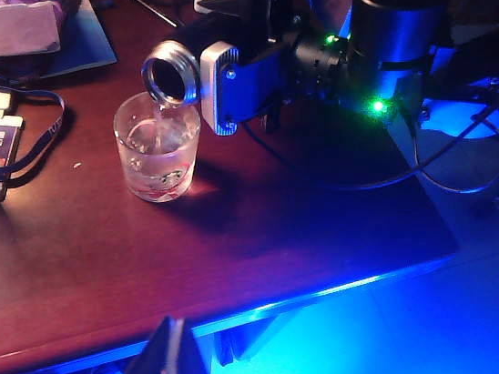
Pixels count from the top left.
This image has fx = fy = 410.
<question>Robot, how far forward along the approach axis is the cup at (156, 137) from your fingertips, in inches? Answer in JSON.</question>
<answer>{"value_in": 12.5}</answer>
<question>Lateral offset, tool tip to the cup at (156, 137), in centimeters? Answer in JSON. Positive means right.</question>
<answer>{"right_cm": -5.5}</answer>
